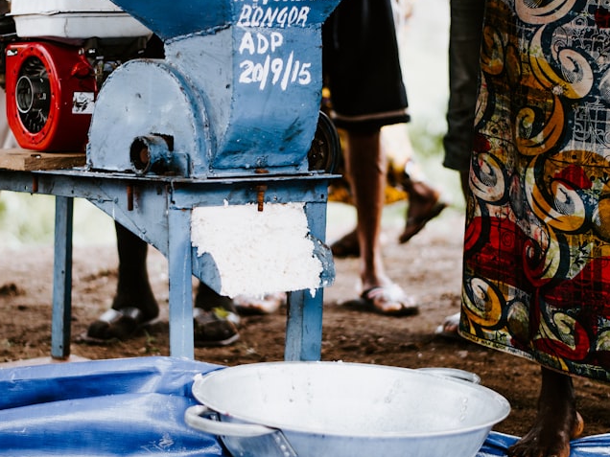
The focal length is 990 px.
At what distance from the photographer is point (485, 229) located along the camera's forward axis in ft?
8.47

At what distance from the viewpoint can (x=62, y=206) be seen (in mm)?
3539

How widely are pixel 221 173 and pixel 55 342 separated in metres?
1.35

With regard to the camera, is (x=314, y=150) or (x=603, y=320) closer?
(x=603, y=320)

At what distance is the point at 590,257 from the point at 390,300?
2305mm

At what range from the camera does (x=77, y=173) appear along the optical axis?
273cm

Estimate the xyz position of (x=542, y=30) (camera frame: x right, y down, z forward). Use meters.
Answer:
(0.57, -0.48, 2.41)

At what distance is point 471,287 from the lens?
2.61 m

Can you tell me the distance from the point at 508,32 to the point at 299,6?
0.53 meters

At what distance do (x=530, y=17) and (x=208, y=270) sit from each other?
3.33ft

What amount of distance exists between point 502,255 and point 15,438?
1.28 metres

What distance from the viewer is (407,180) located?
19.2ft

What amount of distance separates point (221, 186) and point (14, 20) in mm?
1054

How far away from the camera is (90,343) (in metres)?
4.03

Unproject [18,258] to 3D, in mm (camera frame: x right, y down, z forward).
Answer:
(-1805, 187, 6230)

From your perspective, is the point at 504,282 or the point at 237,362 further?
the point at 237,362

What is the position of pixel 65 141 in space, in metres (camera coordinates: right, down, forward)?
(-0.72, -0.26, 2.96)

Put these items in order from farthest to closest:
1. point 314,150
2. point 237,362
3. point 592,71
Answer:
point 237,362, point 314,150, point 592,71

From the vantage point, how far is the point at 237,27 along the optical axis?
8.01 feet

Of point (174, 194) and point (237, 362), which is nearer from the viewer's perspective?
point (174, 194)

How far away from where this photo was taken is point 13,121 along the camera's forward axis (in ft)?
10.0

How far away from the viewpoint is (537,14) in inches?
95.3

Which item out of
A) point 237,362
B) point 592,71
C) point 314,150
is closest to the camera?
point 592,71
